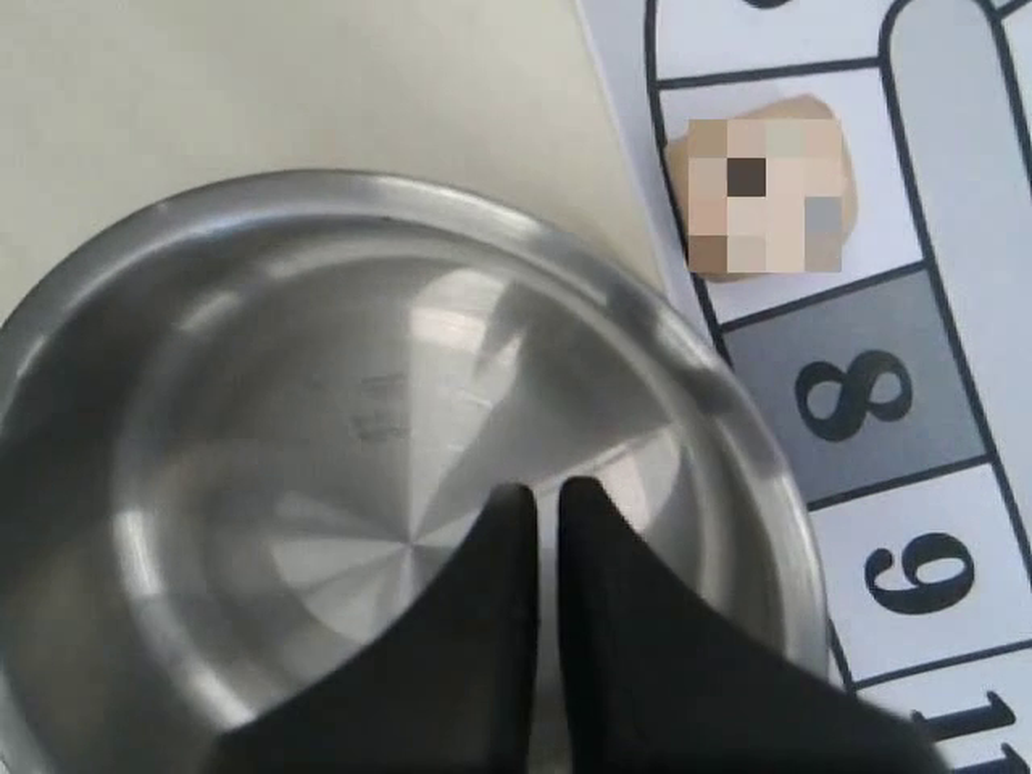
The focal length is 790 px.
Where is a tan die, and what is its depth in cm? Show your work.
Position in the image: (765, 186)
Edge pixels: (749, 114), (781, 272)
Size in pixels = sqrt((781 - 749)^2 + (272 - 114)^2) = 161 px
Real size: about 3.0 cm
Distance = focal length * real size / size in pixels = 790 * 3.0 / 161 = 14.7 cm
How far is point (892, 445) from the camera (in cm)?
17.9
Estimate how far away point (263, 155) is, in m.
0.184
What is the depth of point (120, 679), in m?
0.199
